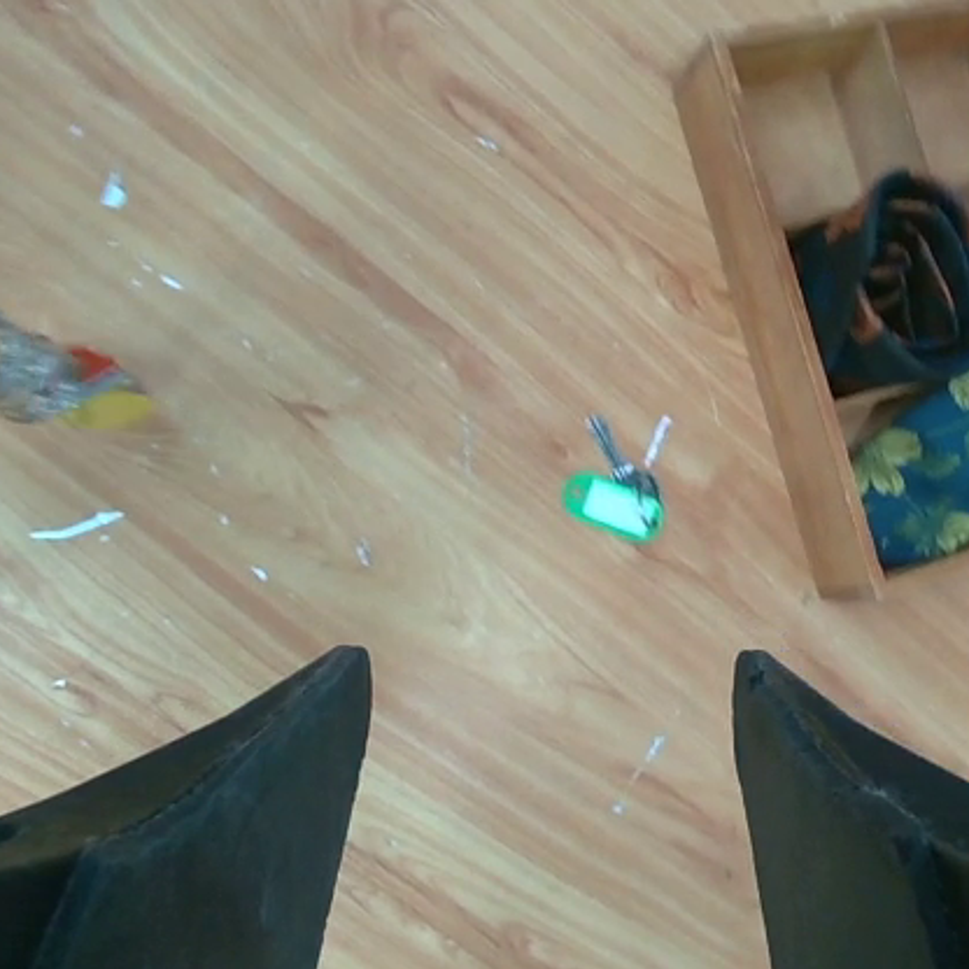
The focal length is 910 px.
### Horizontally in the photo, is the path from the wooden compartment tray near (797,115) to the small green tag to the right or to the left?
Left

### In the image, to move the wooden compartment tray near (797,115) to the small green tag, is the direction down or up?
Down

